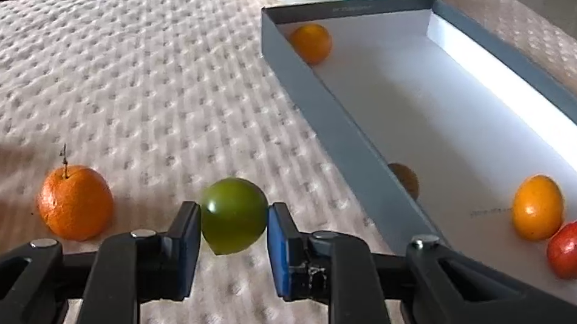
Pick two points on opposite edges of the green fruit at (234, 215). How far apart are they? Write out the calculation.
Actual size ≈ 2.7 cm
Opposite edges: (232, 177), (236, 252)
Size in pixels = √((236 - 232)² + (252 - 177)²) = 75 px
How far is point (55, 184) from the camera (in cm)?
20.9
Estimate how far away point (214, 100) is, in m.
0.319
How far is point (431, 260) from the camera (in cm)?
8.7
